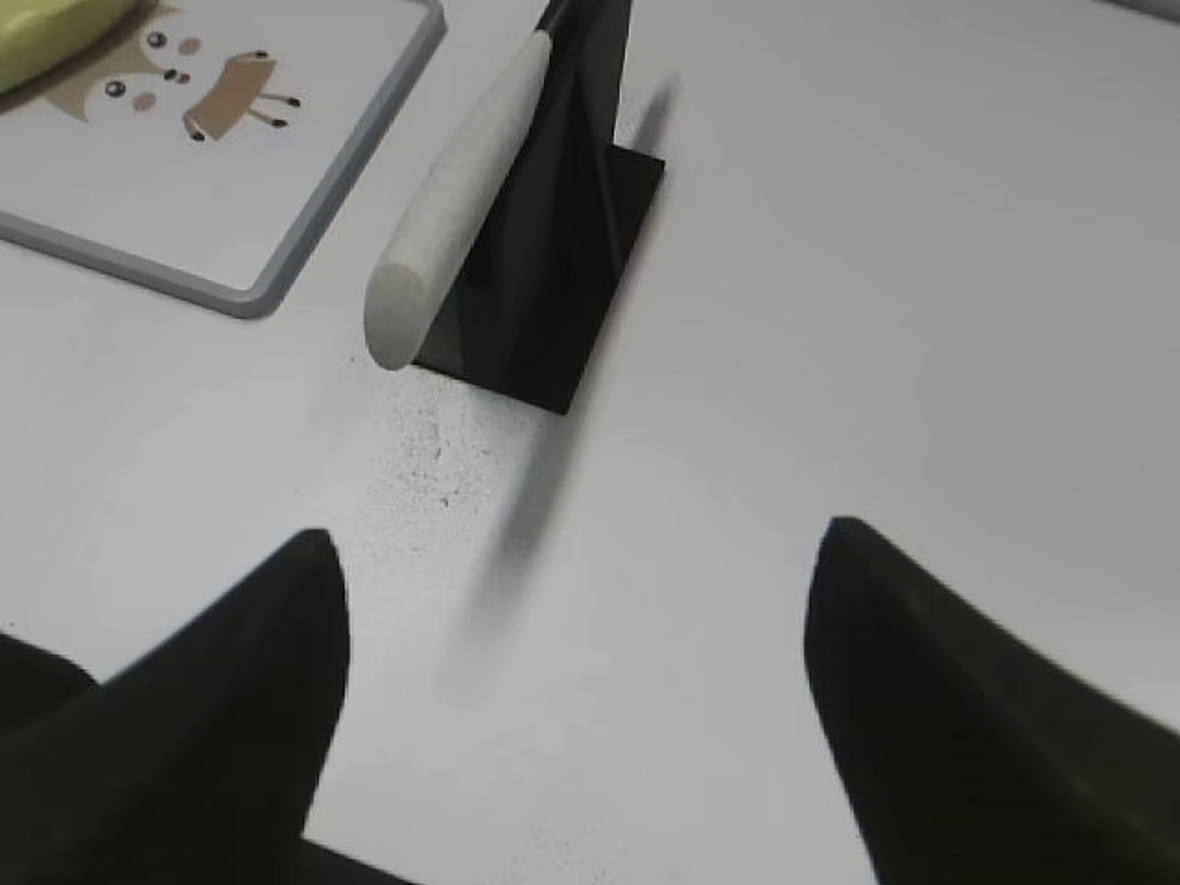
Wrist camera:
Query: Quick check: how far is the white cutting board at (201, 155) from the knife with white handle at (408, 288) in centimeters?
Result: It comes to 25.8 cm.
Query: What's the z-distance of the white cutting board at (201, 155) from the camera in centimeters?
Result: Close to 43.9 cm.
